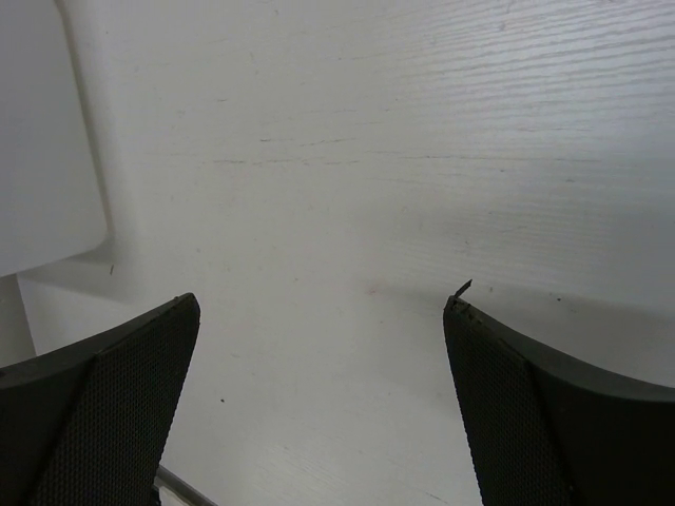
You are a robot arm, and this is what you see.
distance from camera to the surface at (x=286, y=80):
272 mm
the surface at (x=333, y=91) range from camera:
253 mm
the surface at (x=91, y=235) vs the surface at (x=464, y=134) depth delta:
227 mm
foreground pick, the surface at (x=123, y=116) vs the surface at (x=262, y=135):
the surface at (x=262, y=135)
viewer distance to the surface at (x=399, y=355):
272 mm
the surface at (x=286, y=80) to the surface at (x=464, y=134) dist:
127 mm
